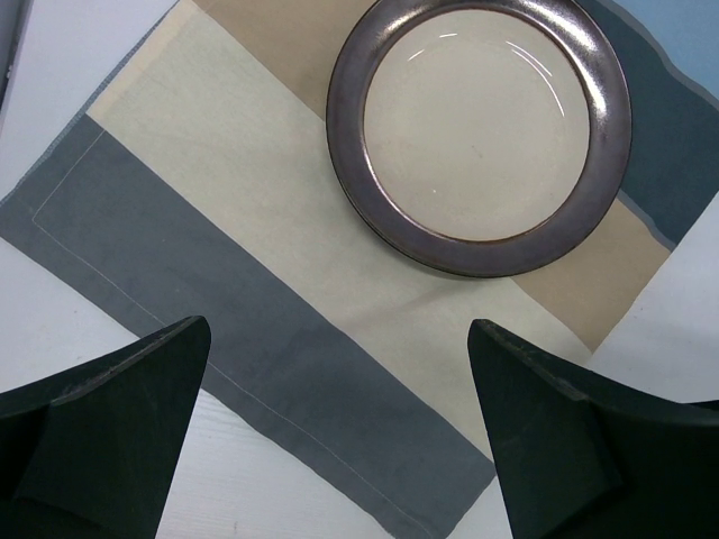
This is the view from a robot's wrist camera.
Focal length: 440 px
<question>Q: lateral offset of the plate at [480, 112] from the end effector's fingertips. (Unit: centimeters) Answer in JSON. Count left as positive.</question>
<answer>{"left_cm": -9.8}</answer>
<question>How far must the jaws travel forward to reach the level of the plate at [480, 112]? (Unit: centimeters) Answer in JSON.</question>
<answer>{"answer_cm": 21.9}</answer>
